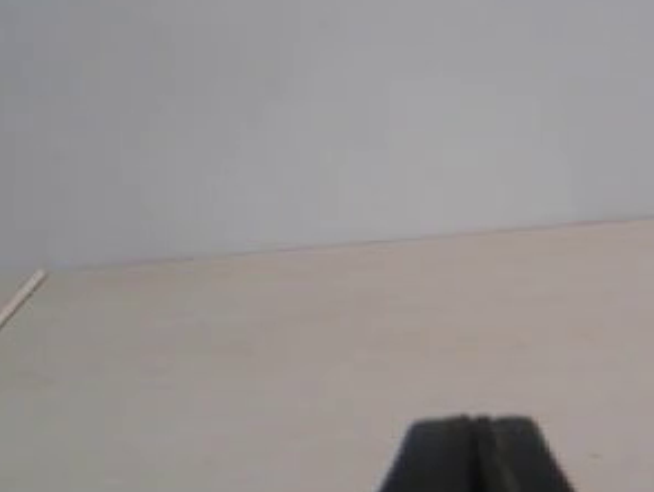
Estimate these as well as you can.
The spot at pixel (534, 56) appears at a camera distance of 0.642 m.
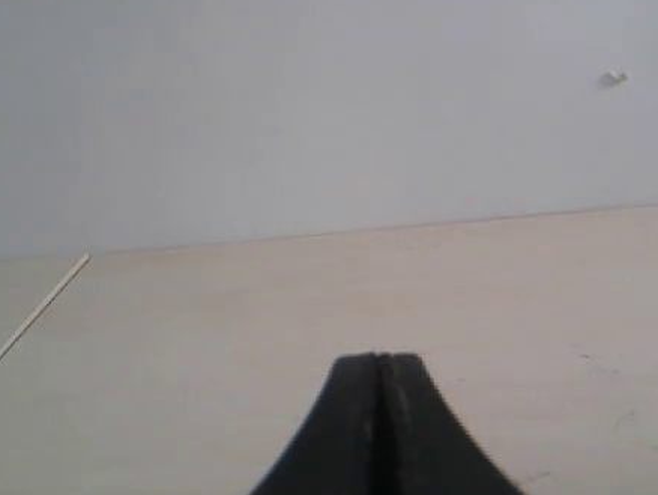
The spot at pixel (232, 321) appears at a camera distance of 0.597 m.
